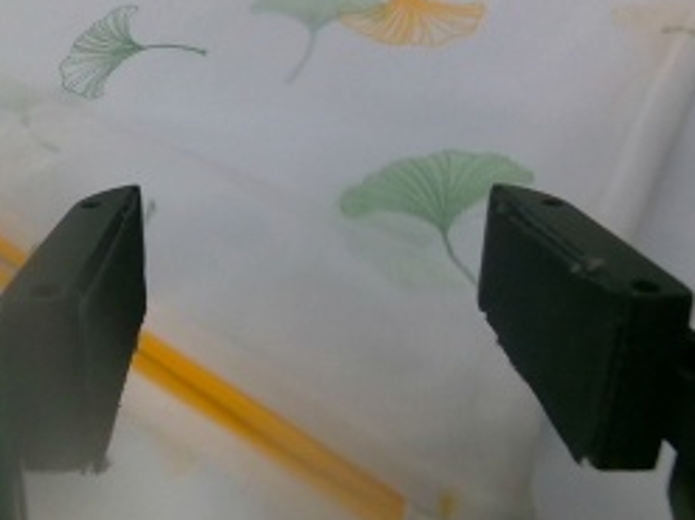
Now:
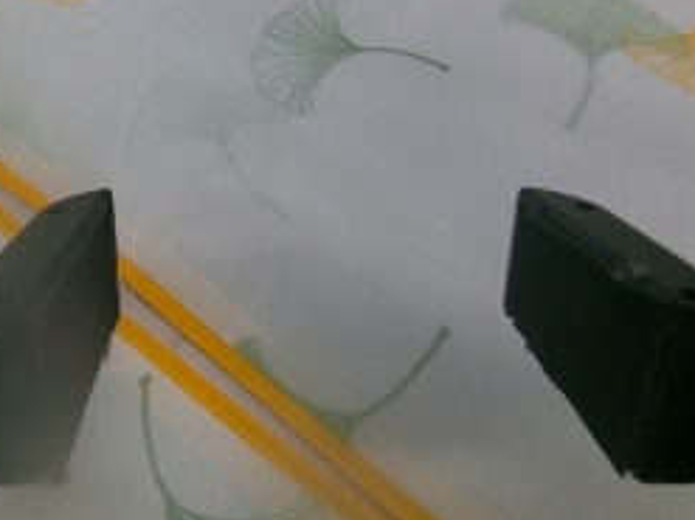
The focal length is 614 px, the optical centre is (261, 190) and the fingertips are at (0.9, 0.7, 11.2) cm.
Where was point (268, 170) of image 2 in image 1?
[65, 141]
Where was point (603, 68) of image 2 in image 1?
[322, 35]
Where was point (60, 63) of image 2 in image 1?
out of view
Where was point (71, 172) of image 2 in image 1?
out of view
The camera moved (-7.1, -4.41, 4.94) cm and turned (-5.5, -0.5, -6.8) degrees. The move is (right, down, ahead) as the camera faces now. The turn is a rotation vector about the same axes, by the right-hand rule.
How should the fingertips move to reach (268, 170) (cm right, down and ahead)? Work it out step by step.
Match in image 1: (65, 141)
Lens distortion: small
Without the rotation = (65, 141) rotated by (5.5, 0.5, 6.8) degrees = (79, 58)
Disparity in x = 79 - 268 = -189 px
Pixels from centre = 79 - 261 = -182 px
Depth = (focal length × move right - pixels from centre × move ahead) / disparity = (614 × (-7.1) - (-182) × 4.94) / (-189) = (-4359.4 - (-899.08)) / (-189) = -3460.32 / (-189) = 18.3 cm
Right of the camera = (x - centre x) × depth / focal length = (268 - 261) × 18.3 / 614 = 0.2 cm
Down from the camera = (y - centre y) × depth / focal length = (170 - 190) × 18.3 / 614 = -0.6 cm
Offset = (right, down, depth) - fingertips = (0.2, -0.6, 18.3) - (0.9, 0.7, 11.2) = (-0.7, -1.3, 7.1) cm
Between the fingers? no
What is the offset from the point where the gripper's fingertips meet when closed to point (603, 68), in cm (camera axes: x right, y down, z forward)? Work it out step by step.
Match in image 1: (322, 35)
Lens distortion: small
Without the rotation = (322, 35) rotated by (5.5, 0.5, 6.8) degrees = (351, -21)
Disparity in x = 351 - 603 = -252 px
Pixels from centre = 351 - 261 = 90 px
Depth = (focal length × move right - pixels from centre × move ahead) / disparity = (614 × (-7.1) - 90 × 4.94) / (-252) = (-4359.4 - 444.6) / (-252) = -4804 / (-252) = 19.1 cm
Right of the camera = (x - centre x) × depth / focal length = (603 - 261) × 19.1 / 614 = 10.6 cm
Down from the camera = (y - centre y) × depth / focal length = (68 - 190) × 19.1 / 614 = -3.8 cm
Offset = (right, down, depth) - fingertips = (10.6, -3.8, 19.1) - (0.9, 0.7, 11.2) = (9.7, -4.5, 7.9) cm
Between the fingers? no
